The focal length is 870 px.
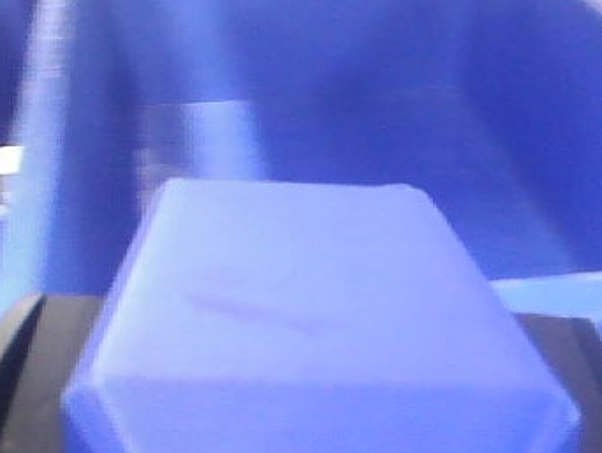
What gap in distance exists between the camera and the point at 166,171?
0.672 m

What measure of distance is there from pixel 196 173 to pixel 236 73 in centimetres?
11.5

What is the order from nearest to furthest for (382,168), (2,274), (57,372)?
(57,372) → (2,274) → (382,168)

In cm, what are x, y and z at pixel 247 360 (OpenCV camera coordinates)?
(-0.5, 1.2, 7.6)

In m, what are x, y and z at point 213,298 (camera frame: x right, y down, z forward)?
(-0.008, 0.007, 0.085)

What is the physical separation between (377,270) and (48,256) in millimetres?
278

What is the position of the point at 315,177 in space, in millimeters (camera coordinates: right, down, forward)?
(12, -38, 665)

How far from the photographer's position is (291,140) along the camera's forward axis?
700 millimetres

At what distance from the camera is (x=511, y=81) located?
662 millimetres

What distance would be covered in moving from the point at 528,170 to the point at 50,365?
0.584 m

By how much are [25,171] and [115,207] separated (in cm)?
20.0

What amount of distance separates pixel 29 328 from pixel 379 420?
5.0cm

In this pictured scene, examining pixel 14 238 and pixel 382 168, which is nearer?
pixel 14 238

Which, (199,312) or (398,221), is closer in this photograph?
(199,312)

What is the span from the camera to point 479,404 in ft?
0.238

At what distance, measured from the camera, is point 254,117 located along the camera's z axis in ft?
2.359

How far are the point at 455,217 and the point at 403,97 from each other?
17.6 cm

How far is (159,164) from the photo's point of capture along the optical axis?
68.0 centimetres

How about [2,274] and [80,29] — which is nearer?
[2,274]

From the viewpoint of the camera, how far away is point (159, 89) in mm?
700

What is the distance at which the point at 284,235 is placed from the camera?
0.324 feet

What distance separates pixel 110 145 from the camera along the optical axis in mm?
589

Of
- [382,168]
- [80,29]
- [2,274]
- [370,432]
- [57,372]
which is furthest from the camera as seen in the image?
[382,168]
